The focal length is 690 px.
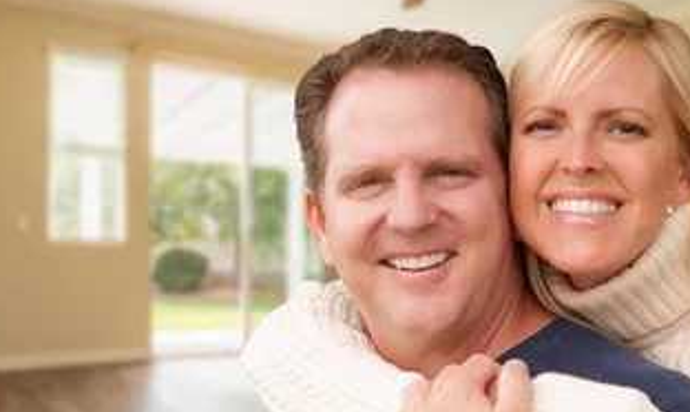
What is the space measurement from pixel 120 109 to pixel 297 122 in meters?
5.60

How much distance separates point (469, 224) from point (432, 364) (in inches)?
7.9

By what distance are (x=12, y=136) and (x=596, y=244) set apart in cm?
574

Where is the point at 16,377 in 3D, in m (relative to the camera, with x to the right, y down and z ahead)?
(-2.53, 1.32, 5.23)

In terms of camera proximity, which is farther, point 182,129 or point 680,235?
point 182,129

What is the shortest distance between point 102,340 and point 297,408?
570cm

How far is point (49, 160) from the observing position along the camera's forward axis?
5863mm

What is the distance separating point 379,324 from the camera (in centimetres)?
92

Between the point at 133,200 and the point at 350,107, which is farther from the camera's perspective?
the point at 133,200

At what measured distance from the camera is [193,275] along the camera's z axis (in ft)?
33.0

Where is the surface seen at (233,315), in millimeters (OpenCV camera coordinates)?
(-1745, 1704, 10708)

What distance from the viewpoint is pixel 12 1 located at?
5678mm

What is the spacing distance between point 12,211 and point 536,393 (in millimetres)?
5819

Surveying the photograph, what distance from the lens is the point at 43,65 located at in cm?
583

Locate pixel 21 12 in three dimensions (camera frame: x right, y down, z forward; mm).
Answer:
(-2728, -1626, 5742)

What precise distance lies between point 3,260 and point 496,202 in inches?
222

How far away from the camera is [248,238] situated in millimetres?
6779

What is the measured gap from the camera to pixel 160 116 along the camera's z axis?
6.90 metres

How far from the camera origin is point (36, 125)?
5792mm

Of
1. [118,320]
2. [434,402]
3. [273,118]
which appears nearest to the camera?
[434,402]

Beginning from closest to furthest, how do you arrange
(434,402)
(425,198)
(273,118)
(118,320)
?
1. (434,402)
2. (425,198)
3. (118,320)
4. (273,118)

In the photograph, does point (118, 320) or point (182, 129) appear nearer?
point (118, 320)

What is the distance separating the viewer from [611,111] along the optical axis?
35.6 inches
